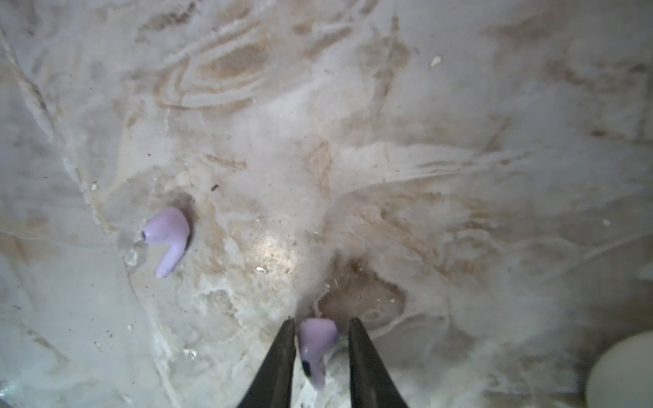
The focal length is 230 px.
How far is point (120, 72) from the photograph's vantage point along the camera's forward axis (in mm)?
98

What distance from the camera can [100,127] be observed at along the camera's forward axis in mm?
103

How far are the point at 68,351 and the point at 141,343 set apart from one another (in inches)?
1.97

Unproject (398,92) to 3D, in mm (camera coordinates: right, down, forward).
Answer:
(27, -37, 81)

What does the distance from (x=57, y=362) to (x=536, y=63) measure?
25.9 centimetres

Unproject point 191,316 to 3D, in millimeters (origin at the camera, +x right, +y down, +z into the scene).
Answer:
(-62, 51, 109)

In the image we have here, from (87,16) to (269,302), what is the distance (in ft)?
0.453

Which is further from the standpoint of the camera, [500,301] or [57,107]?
[57,107]

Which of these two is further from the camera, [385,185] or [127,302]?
[127,302]

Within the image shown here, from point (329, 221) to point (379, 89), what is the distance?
49mm

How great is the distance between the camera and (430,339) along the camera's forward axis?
92mm

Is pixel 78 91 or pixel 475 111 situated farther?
pixel 78 91

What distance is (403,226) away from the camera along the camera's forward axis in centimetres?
8.7

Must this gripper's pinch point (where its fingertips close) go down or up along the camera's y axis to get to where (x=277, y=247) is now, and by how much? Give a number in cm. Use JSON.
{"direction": "up", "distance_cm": 3.2}

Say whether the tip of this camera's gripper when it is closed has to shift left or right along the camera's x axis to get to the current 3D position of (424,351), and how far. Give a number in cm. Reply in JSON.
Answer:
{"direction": "right", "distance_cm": 4.3}

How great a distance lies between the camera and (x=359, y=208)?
89 mm

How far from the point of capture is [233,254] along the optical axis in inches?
3.98

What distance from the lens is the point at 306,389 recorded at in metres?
0.105

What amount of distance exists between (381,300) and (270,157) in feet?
0.230

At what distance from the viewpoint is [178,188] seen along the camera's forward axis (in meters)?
0.101

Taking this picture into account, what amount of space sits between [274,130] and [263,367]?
76 mm

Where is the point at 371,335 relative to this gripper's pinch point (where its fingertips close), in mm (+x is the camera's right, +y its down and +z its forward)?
(22, 2, 1)

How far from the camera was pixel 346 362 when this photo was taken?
0.099m

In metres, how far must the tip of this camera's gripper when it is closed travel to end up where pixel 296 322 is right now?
0.012

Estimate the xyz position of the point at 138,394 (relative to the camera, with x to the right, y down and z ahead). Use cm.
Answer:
(-9.8, 9.6, 12.2)
